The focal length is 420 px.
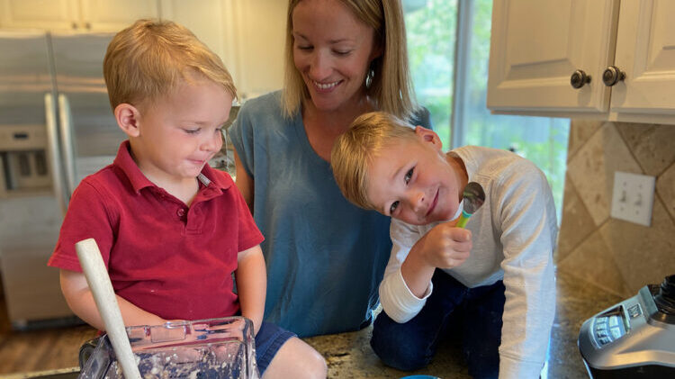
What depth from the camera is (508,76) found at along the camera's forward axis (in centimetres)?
96

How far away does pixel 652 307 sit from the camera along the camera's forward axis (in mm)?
685

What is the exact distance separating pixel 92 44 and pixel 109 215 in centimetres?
157

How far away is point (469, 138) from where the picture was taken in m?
2.42

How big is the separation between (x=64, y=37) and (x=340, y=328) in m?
1.76

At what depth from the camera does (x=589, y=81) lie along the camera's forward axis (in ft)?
2.48

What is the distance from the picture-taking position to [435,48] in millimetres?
2518

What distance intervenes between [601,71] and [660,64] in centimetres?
9

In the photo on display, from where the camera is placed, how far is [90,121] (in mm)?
1856

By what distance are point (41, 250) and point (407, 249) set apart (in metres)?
1.98

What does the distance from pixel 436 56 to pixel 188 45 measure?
7.09 feet

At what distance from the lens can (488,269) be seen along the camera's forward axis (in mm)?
837

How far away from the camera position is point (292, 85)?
1.01 metres

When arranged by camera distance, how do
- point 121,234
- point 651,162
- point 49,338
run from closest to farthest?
point 121,234 → point 651,162 → point 49,338

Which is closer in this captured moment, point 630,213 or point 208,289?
point 208,289

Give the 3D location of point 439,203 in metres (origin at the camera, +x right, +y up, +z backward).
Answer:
(0.18, -0.02, -0.75)

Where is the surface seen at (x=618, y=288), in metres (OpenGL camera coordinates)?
(0.75, -0.26, -1.12)

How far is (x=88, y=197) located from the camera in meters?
0.61

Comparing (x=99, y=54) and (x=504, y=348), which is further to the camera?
(x=99, y=54)

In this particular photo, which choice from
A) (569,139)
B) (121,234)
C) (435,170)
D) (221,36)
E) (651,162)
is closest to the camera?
(121,234)

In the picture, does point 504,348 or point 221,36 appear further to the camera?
point 221,36

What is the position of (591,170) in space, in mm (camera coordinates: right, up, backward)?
(713, 53, -1181)

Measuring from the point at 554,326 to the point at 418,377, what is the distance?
1.40 feet
